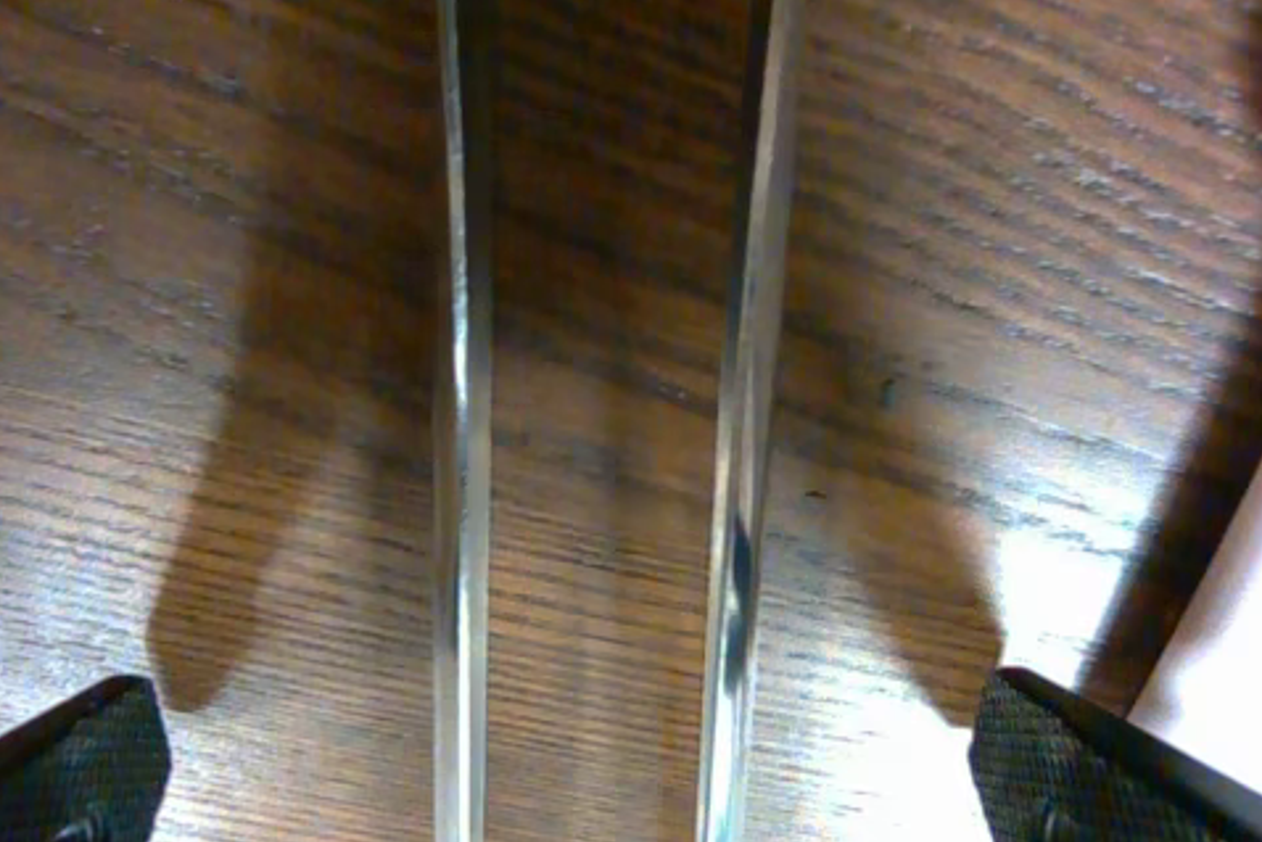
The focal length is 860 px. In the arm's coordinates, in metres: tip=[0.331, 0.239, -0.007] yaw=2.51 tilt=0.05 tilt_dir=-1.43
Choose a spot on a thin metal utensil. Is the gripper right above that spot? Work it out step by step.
Thin metal utensil: pixel (769, 30)
Where the gripper would land: (569, 693)
Offset right in the image ≈ 0.016 m
Offset up in the image ≈ 0.070 m
Image right, in the arm's axes = (cos(yaw), sin(yaw)) = (cos(2.51), sin(2.51)) = (-0.807, 0.590)
Image up, in the arm's axes = (-sin(yaw), cos(yaw)) = (-0.590, -0.807)
Move = offset right × image right + offset up × image up = 0.016 × (-0.807, 0.590) + 0.070 × (-0.590, -0.807) = (-0.054, -0.047) m
New position = tip + move = (0.331, 0.239) + (-0.054, -0.047) = (0.277, 0.192) m
Distance to move = √((-0.054)² + (-0.047)²) = 0.072 m
Lined up (within 0.02 m)? 0.072 ≥ 0.02, so no
